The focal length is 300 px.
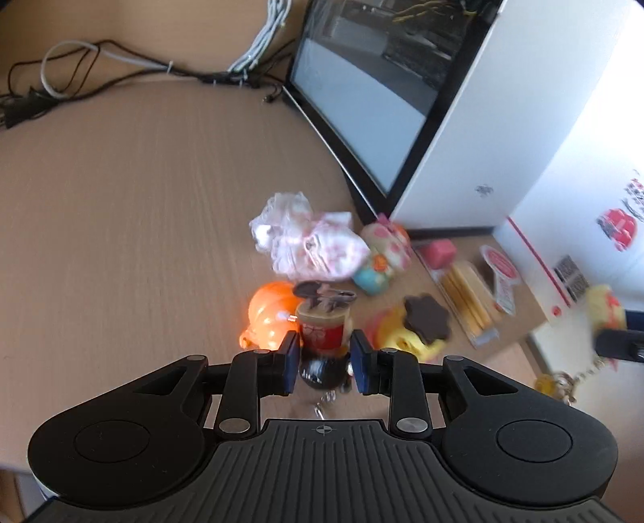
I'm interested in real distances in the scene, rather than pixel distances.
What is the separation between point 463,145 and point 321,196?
16.9 cm

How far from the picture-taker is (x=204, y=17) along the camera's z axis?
14.62 inches

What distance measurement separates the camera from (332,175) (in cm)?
37.2

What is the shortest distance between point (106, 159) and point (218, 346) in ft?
0.898

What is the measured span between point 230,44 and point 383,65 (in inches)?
13.61

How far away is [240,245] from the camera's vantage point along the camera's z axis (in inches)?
10.60

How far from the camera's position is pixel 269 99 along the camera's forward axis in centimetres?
46.9

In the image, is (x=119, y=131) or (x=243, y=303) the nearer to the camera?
(x=243, y=303)

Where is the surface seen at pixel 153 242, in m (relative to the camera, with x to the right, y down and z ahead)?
(-0.143, -0.018, 0.243)

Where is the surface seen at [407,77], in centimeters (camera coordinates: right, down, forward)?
(9.2, -17.9, 23.9)

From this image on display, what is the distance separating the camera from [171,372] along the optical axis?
0.265 ft

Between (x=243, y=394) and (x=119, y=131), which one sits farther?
(x=119, y=131)

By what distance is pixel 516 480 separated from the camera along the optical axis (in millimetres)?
35

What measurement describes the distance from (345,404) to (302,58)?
1.649ft

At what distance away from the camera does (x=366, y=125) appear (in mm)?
312

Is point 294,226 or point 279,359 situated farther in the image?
point 294,226

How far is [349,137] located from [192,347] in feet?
0.957

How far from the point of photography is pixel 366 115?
308 millimetres

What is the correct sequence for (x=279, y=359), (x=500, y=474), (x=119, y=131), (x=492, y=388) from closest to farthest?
(x=500, y=474) → (x=492, y=388) → (x=279, y=359) → (x=119, y=131)

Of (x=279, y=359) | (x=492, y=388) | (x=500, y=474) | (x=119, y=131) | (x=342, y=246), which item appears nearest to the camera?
(x=500, y=474)

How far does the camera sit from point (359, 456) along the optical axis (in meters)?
0.050

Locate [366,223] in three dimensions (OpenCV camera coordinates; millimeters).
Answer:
(59, -43, 327)

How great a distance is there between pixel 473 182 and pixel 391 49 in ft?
0.555
